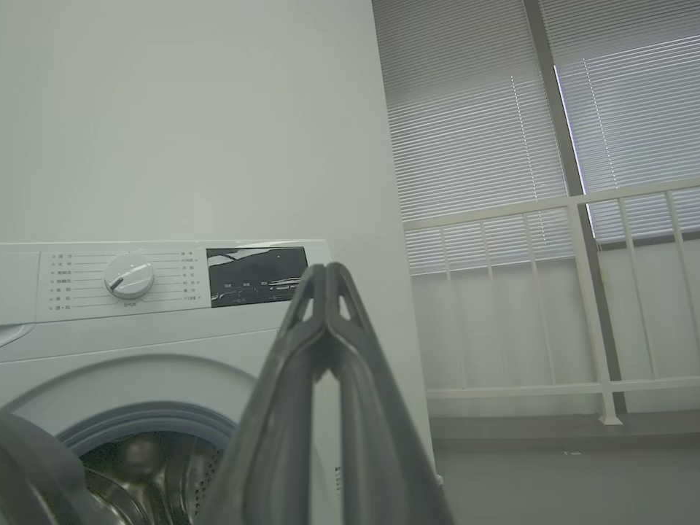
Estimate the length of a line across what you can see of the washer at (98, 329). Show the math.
Real size ≈ 27.2 cm
Edge pixels: (97, 242), (100, 468)
Size in the image = sqrt((100 - 97)^2 + (468 - 242)^2) = 226 px
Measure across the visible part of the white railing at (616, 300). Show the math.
Real size ≈ 85.0 cm
Edge pixels: (601, 192), (630, 391)
Size in the image = sqrt((630 - 601)^2 + (391 - 192)^2) = 201 px
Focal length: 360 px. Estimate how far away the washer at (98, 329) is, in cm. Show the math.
Depth = focal length * real size / size in the image = 360 * 27.2 / 226 = 43.3 cm
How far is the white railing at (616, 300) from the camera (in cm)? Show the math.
Depth = focal length * real size / size in the image = 360 * 85.0 / 201 = 152.2 cm
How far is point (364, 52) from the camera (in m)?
1.33
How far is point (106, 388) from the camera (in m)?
0.42
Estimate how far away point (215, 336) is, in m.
0.48
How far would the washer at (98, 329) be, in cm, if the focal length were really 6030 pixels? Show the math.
Depth = focal length * real size / size in the image = 6030 * 27.2 / 226 = 725.7 cm
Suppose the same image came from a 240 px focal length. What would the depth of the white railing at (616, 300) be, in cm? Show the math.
Depth = focal length * real size / size in the image = 240 * 85.0 / 201 = 101.5 cm
